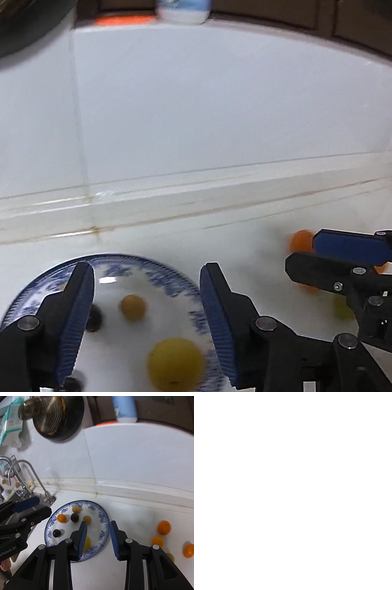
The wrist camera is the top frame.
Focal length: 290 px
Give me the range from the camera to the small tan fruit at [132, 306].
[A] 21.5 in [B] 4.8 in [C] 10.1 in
C
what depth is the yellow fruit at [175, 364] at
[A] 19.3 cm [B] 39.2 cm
A
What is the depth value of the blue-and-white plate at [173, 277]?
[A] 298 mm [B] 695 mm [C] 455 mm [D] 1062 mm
A
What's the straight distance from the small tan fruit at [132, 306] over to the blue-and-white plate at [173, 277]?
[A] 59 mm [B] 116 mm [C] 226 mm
A
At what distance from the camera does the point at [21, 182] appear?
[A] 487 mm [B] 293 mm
B
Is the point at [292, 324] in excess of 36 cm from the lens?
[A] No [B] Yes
A
